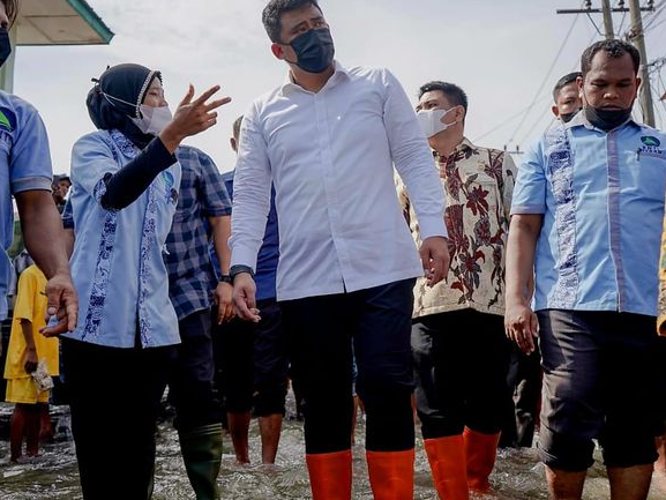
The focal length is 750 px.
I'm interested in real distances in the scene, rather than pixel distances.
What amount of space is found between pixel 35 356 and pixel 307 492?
2923 millimetres

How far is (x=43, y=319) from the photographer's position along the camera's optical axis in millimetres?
6023

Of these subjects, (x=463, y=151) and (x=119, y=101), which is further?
(x=463, y=151)

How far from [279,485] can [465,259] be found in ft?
5.30

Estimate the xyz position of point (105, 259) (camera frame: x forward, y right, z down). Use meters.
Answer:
(3.00, -0.90, 0.04)

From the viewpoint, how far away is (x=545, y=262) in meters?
3.36

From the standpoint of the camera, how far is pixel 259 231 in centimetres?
338

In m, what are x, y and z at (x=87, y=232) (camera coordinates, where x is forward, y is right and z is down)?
(3.05, -0.98, -0.07)

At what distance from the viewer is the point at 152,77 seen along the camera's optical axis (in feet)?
11.3

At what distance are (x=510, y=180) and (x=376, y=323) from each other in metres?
1.61

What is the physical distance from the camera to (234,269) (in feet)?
10.5

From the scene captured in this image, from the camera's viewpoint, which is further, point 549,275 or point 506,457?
point 506,457

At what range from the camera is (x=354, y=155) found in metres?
3.12

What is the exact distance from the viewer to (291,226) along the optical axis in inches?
125

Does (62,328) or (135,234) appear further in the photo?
(135,234)

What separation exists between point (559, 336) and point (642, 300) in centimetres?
37

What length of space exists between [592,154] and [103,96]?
2155 mm

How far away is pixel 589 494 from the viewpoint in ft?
12.1

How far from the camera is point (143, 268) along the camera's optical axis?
10.1 feet

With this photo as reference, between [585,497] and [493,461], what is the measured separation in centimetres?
47

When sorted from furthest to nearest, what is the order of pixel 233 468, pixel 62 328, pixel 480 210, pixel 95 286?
pixel 233 468, pixel 480 210, pixel 95 286, pixel 62 328

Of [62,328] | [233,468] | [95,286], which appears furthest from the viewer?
[233,468]

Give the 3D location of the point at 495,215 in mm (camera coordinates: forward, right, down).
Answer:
(4052, 879, -187)
